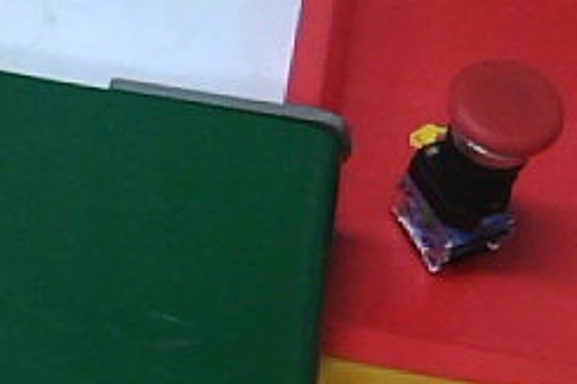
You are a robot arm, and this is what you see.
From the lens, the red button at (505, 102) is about 37.3 centimeters away.
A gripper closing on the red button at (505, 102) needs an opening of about 3.5 centimeters.
